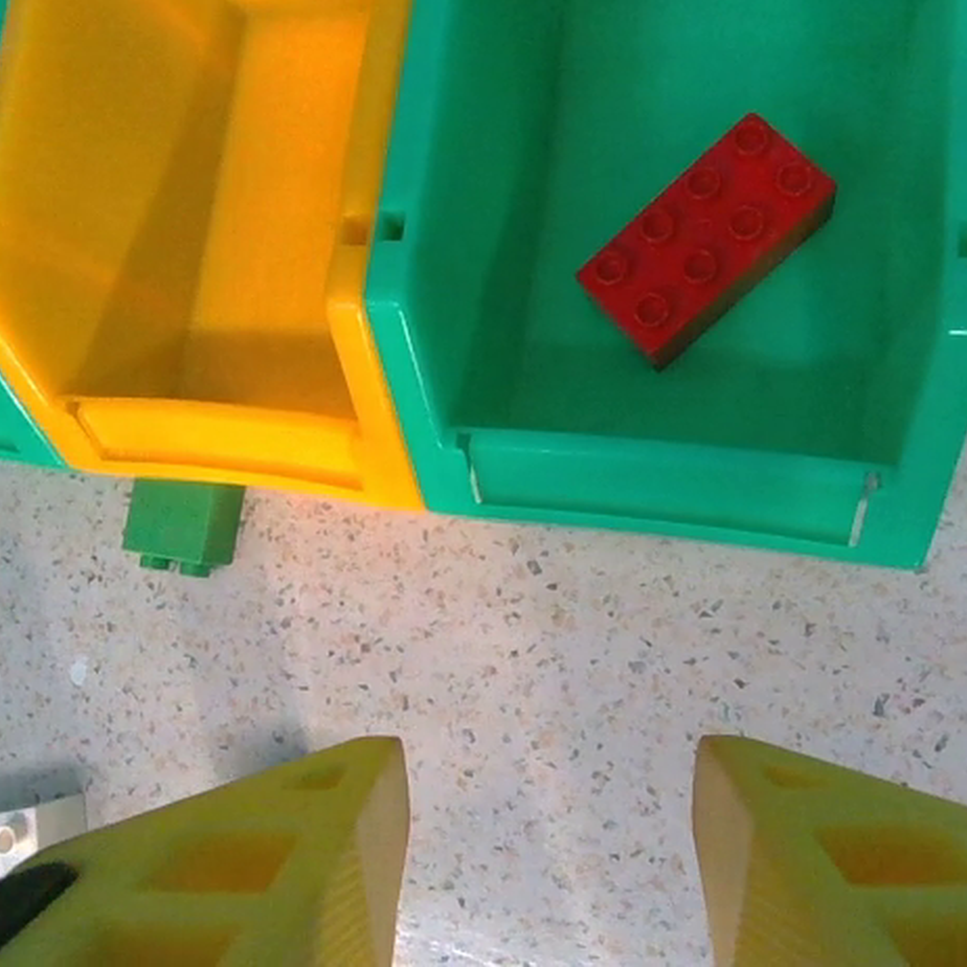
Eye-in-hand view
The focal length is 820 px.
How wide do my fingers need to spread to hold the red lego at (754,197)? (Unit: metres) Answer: Just about 0.035 m.
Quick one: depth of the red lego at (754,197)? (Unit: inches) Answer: 8.3 in or so.
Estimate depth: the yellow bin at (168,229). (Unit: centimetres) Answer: I'd say 26.6 cm.
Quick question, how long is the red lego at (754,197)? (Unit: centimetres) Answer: My estimate is 6.2 cm.
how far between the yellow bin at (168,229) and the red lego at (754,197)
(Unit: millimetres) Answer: Best guess: 185 mm.
